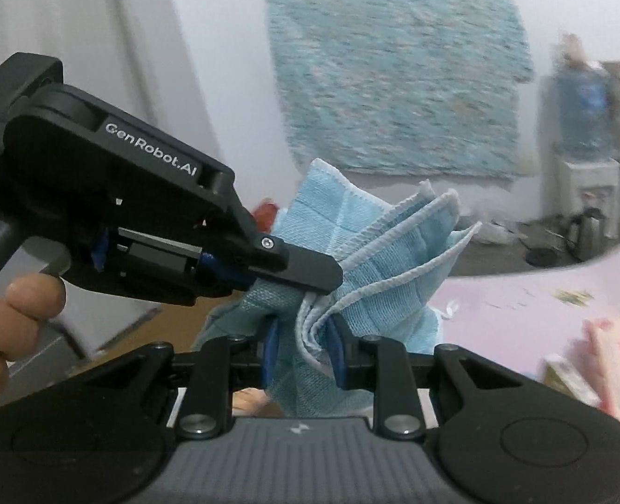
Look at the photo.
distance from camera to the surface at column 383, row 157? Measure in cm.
162.1 centimeters

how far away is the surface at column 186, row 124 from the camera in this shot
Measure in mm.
1477 millimeters

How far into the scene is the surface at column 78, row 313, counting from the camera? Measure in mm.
1167 millimeters

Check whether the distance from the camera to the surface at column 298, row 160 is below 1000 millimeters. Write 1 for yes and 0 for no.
0

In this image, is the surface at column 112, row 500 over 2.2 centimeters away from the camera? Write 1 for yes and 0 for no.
1

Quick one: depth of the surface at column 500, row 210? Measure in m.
1.511 meters

